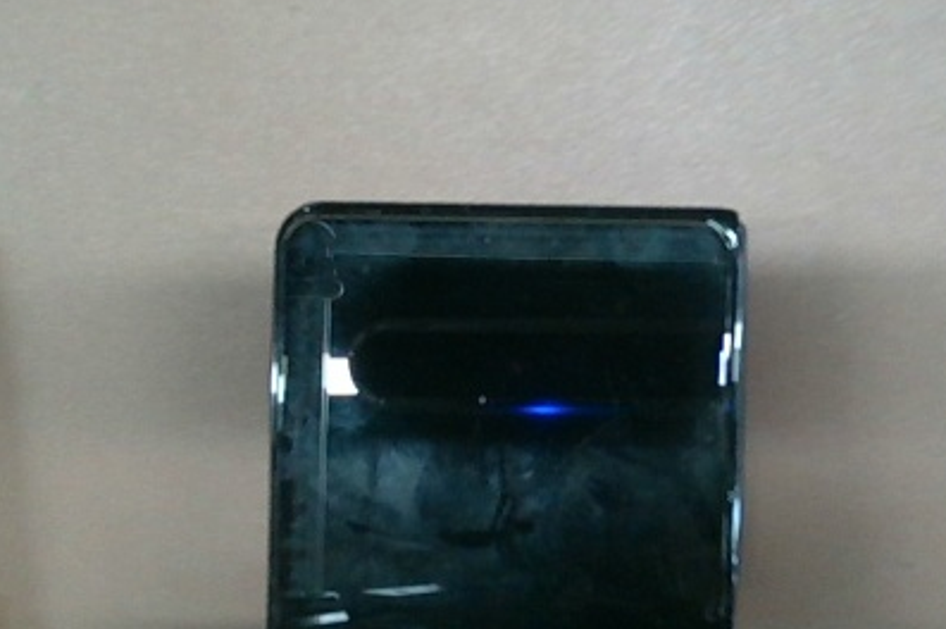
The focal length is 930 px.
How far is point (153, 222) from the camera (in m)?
0.16
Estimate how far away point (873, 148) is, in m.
0.15
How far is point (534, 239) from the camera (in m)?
0.12
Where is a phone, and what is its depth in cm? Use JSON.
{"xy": [506, 384], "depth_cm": 12.5}
